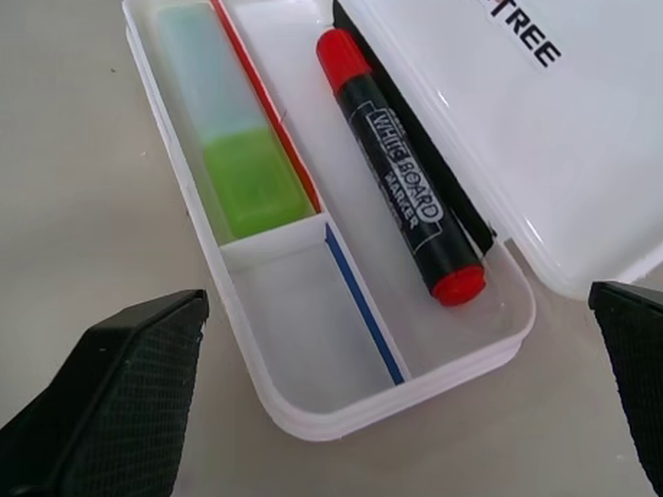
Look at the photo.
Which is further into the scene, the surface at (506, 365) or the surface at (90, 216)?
The surface at (90, 216).
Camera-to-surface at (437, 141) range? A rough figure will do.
7 inches.
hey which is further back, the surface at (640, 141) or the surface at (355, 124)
The surface at (355, 124).
